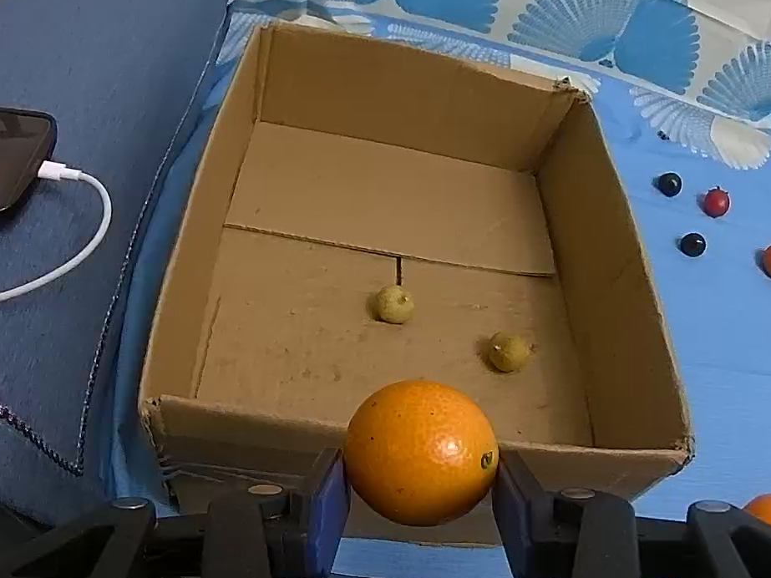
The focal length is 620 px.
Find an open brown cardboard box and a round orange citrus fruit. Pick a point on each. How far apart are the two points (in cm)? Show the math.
Open brown cardboard box: pixel (617, 224), depth ≈ 41.8 cm
Round orange citrus fruit: pixel (421, 451), depth ≈ 13.0 cm
Offset in the image plane ≈ 16.4 cm
Depth offset = 41.8 − 13.0 = 28.8 cm
Straight-line distance = √(offset in the image plane² + depth offset²) = √(16.4² + 28.8²) = 33.1 cm
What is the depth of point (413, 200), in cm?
50.3
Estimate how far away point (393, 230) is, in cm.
47.9
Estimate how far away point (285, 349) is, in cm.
39.1
